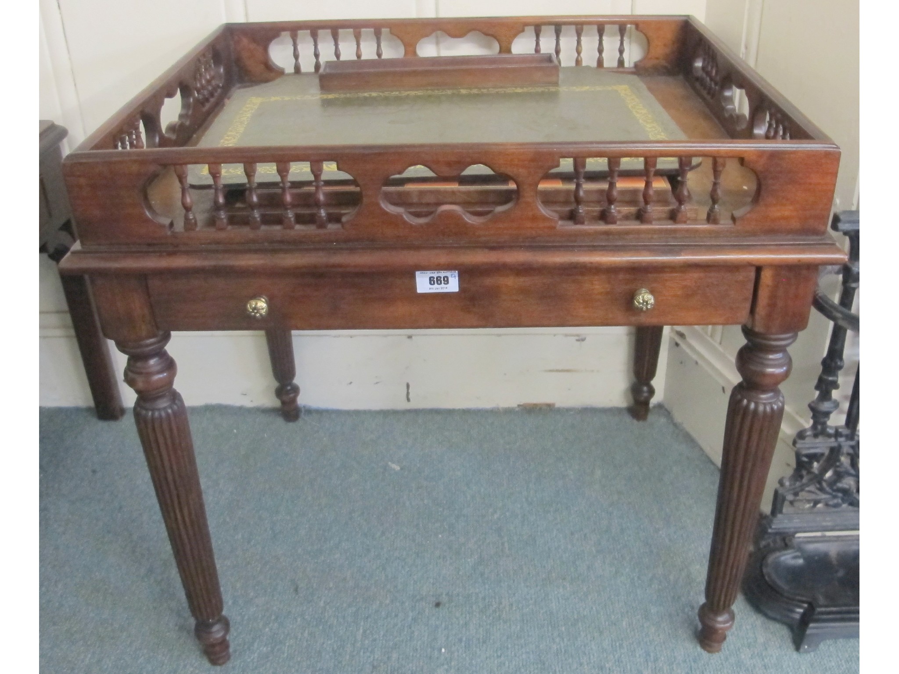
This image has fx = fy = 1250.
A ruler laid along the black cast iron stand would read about 1.9 ft.
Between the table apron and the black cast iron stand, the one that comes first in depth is the table apron.
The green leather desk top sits 4.9 ft from the camera.
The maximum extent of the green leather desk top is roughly 1.8 ft.
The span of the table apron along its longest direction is 2.2 ft.
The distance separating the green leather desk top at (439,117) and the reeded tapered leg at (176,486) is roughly 1.8 ft.
